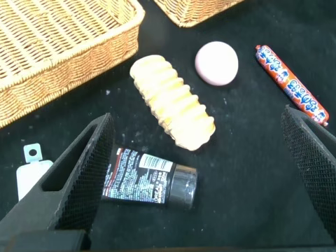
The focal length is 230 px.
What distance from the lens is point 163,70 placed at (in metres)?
0.306

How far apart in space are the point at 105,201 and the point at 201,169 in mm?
126

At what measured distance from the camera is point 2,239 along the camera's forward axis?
0.062 metres

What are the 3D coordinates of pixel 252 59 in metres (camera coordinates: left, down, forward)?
(-0.153, -0.121, 0.401)

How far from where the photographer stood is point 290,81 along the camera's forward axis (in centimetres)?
37.2

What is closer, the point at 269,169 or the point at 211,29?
the point at 269,169

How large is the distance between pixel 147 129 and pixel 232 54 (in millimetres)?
175

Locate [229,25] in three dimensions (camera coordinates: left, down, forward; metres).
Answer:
(-0.118, -0.191, 0.422)

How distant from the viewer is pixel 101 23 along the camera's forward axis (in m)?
0.348

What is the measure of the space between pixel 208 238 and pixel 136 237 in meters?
0.087

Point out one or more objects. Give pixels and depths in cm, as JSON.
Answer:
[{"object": "black tube", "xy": [148, 185], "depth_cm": 24.5}]

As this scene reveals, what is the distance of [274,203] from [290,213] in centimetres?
2.8

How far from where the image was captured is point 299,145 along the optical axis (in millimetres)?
105

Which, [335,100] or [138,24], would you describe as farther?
[335,100]

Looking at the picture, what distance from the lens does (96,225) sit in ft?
0.828

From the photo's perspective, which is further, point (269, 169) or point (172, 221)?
point (269, 169)

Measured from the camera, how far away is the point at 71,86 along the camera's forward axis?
0.301 m

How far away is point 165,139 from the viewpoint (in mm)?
308
